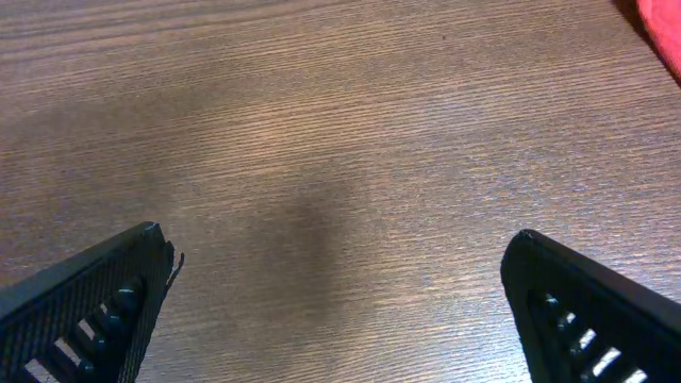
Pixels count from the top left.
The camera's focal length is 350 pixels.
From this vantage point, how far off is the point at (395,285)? 172 millimeters
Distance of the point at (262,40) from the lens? 231 millimeters
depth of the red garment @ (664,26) 203 millimeters
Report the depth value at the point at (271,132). 206 millimeters
